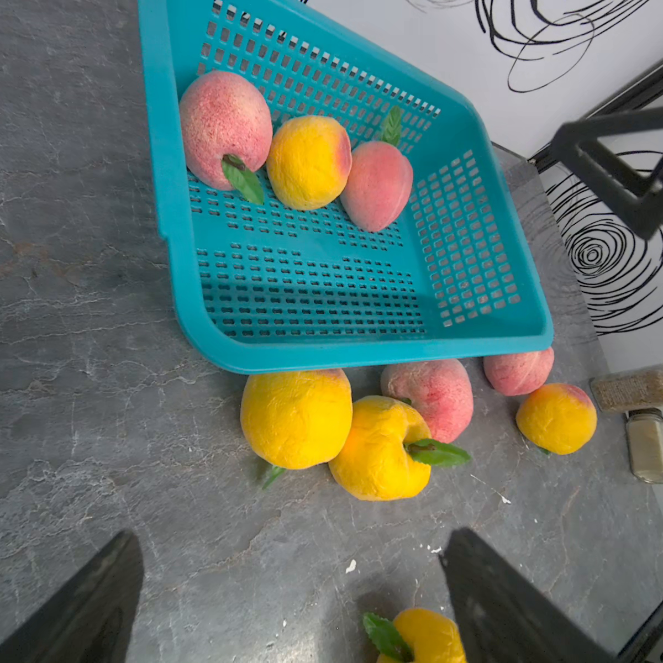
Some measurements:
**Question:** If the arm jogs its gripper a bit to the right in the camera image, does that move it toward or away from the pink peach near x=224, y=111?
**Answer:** Away from

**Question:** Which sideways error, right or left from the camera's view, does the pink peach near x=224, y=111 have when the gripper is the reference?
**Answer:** Left

